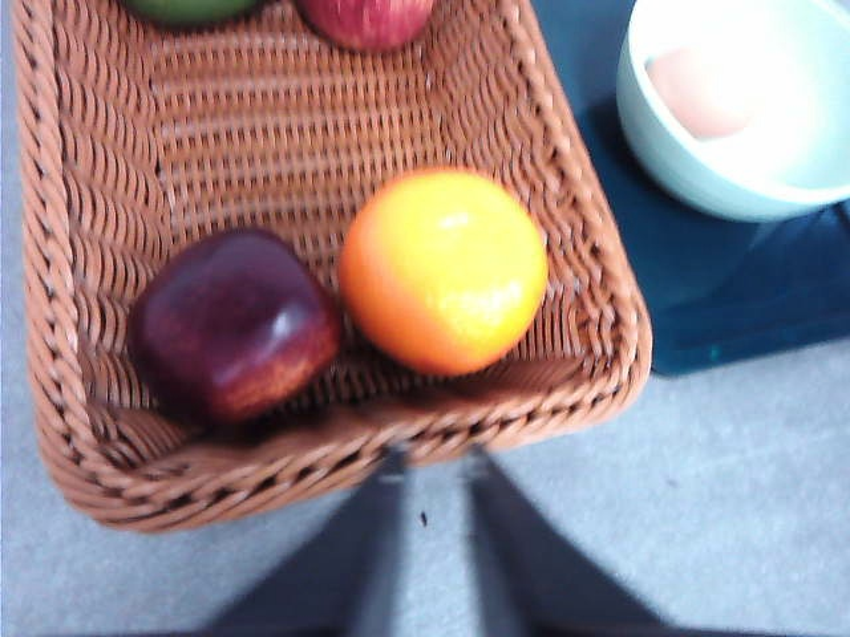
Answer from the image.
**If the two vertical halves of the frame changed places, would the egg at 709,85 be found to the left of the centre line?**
yes

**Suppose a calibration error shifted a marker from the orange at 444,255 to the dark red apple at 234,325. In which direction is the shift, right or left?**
left

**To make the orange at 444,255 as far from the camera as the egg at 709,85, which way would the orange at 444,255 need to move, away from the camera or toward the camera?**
away from the camera

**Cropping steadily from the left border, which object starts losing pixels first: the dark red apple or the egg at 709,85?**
the dark red apple

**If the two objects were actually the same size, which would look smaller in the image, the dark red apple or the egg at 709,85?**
the egg

